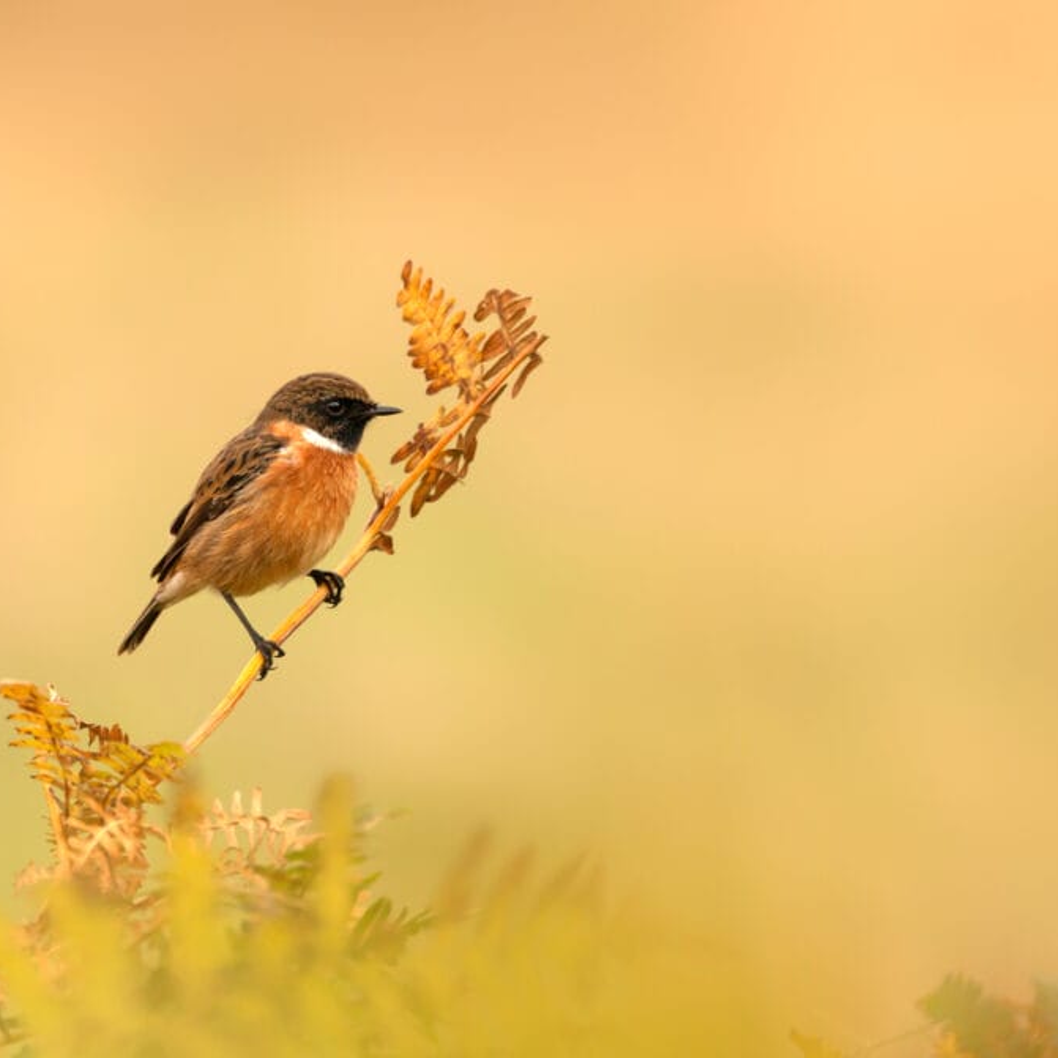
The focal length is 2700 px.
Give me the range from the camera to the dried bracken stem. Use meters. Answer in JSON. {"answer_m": 0.884}
